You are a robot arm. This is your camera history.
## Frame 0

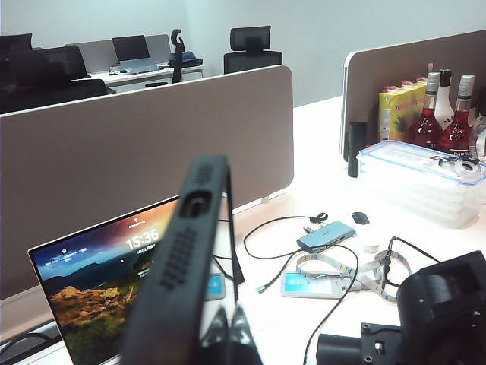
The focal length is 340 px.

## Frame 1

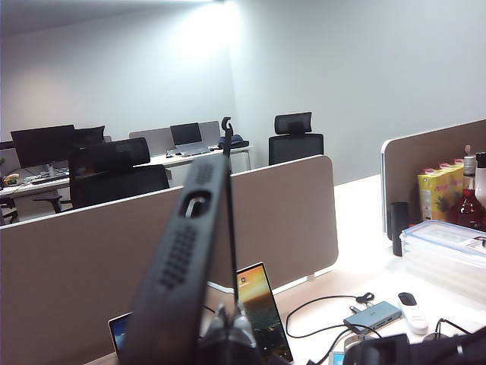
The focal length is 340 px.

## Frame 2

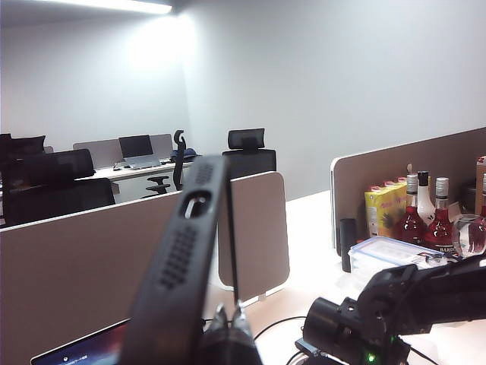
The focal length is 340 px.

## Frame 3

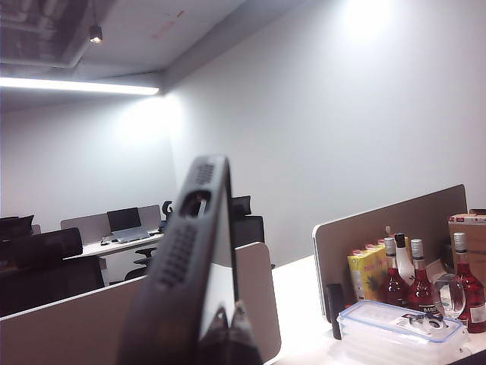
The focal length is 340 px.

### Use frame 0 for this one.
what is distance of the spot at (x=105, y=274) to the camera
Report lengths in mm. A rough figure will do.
527

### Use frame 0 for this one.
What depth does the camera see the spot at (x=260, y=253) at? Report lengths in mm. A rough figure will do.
735

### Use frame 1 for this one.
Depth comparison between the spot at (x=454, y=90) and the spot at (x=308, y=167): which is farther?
spot at (x=454, y=90)

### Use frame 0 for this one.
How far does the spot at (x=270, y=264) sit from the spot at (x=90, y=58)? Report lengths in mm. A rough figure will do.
4079

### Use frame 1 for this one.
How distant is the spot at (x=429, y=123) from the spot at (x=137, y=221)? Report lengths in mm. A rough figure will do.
2310

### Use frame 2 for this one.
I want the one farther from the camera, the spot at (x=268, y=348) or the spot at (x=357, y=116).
spot at (x=357, y=116)

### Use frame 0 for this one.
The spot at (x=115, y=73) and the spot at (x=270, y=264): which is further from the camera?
spot at (x=115, y=73)

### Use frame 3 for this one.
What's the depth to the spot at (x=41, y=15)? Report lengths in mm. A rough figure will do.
3222

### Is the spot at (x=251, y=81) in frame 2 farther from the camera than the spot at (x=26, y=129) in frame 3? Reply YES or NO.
NO

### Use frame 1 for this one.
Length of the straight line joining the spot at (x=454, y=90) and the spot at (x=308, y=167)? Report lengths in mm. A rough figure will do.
1824

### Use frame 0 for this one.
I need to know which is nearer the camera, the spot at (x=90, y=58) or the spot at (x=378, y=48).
spot at (x=378, y=48)

